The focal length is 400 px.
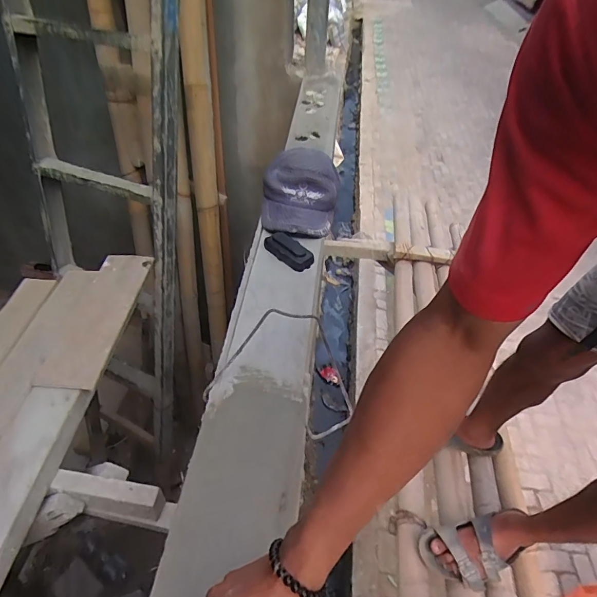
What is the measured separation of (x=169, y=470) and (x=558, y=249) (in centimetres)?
226.5

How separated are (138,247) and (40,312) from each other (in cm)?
92.6

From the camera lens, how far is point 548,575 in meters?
2.064

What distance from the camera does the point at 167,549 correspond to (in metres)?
0.456

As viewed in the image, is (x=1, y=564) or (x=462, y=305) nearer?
(x=462, y=305)

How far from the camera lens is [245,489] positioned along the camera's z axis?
1.658ft

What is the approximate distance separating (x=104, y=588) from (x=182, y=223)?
1559mm

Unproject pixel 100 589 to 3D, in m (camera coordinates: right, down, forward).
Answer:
(-0.826, 1.214, 1.679)

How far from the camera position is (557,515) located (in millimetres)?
753

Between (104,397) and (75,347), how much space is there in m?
1.020

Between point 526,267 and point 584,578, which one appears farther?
point 584,578

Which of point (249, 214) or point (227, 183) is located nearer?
point (227, 183)

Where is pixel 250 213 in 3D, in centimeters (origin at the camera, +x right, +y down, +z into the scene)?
(-21.2, -37.3, 177.1)

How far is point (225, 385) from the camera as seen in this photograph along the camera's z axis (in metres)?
0.602

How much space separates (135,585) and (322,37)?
88.90 inches

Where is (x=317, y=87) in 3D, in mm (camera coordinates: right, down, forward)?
(62, -692, 1318)

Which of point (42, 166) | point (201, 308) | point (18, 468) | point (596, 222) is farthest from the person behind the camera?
point (201, 308)

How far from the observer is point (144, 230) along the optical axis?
6.002 feet

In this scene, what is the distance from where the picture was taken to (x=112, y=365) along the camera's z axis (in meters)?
1.563

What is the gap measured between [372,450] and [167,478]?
2.112 metres

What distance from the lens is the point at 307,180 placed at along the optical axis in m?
0.855

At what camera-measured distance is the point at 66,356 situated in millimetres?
1004

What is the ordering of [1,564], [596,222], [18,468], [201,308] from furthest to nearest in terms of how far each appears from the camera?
[201,308] → [18,468] → [1,564] → [596,222]
